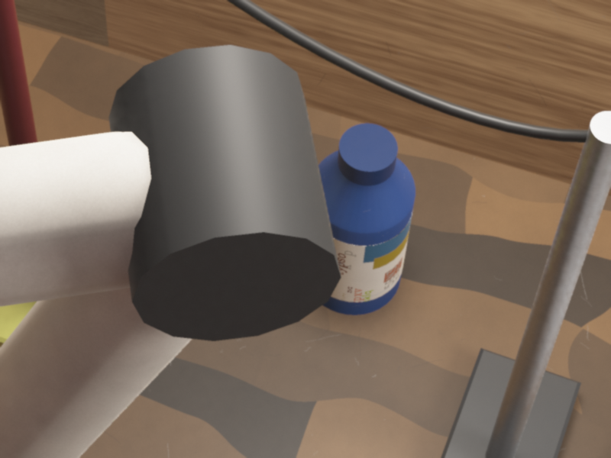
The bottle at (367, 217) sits 34 inches from the camera.
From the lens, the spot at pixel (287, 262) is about 20 inches away.
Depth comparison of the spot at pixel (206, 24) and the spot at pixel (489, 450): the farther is the spot at pixel (206, 24).
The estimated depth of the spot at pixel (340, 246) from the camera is 34 inches.
